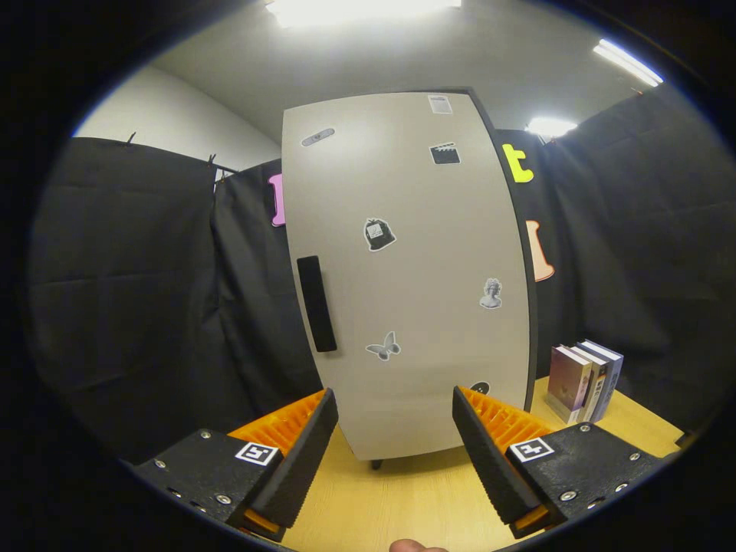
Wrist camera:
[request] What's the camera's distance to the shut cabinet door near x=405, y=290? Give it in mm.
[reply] About 296 mm.
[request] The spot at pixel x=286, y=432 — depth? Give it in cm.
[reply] About 8.9 cm.
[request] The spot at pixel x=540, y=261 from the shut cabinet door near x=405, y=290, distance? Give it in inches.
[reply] About 32.1 in.
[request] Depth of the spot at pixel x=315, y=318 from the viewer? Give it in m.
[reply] About 0.294 m.
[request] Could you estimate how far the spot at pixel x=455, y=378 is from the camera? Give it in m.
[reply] About 0.296 m.
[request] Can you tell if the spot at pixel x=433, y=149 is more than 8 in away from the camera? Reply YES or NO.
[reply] YES.
